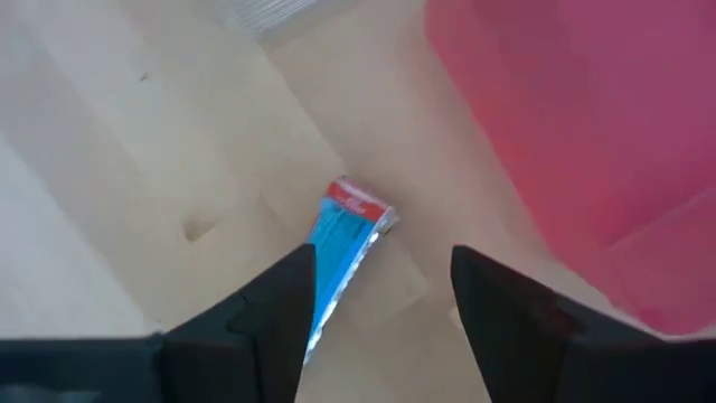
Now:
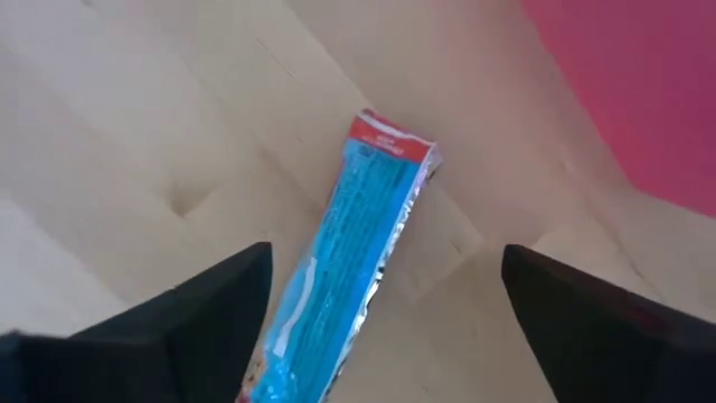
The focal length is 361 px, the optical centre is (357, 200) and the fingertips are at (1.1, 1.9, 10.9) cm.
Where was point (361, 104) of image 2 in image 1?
[338, 167]
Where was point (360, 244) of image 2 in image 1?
[319, 279]
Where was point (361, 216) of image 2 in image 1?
[326, 260]
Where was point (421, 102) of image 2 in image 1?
[385, 170]
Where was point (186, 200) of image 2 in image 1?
[195, 230]
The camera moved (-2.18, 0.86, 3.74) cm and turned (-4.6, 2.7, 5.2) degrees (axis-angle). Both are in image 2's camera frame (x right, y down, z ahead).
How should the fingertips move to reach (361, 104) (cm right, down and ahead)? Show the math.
Same point in image 1: (338, 167)
Lens distortion: small
With the camera's turn undone = (338, 167) rotated by (4.6, -2.7, -5.2) degrees = (316, 140)
Parallax in x = 316 - 361 = -45 px
Pixels from centre = 316 - 357 = -41 px
Depth = (focal length * move right - pixels from centre * move ahead) / parallax = (361 * (-2.18) - (-41) * 3.74) / (-45) = (-786.98 - (-153.34)) / (-45) = -633.64 / (-45) = 14.1 cm
Right of the camera = (x - centre x) * depth / focal length = (361 - 357) * 14.1 / 361 = 0.2 cm
Down from the camera = (y - centre y) * depth / focal length = (104 - 200) * 14.1 / 361 = -3.7 cm
From the fingertips = (right, down, depth) - fingertips = (0.2, -3.7, 14.1) - (1.1, 1.9, 10.9) = (-0.9, -5.6, 3.2) cm
Would closing now pinch that exact spot? no
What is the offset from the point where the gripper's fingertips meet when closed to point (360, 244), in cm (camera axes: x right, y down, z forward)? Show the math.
Same point in image 1: (319, 279)
Lens distortion: small
With the camera's turn undone = (319, 279) rotated by (4.6, -2.7, -5.2) degrees = (308, 253)
Parallax in x = 308 - 360 = -52 px
Pixels from centre = 308 - 357 = -49 px
Depth = (focal length * move right - pixels from centre * move ahead) / parallax = (361 * (-2.18) - (-49) * 3.74) / (-52) = (-786.98 - (-183.26)) / (-52) = -603.72 / (-52) = 11.6 cm
Right of the camera = (x - centre x) * depth / focal length = (360 - 357) * 11.6 / 361 = 0.1 cm
Down from the camera = (y - centre y) * depth / focal length = (244 - 200) * 11.6 / 361 = 1.4 cm
From the fingertips = (right, down, depth) - fingertips = (0.1, 1.4, 11.6) - (1.1, 1.9, 10.9) = (-1.0, -0.5, 0.7) cm
Would closing now pinch that exact spot? maybe
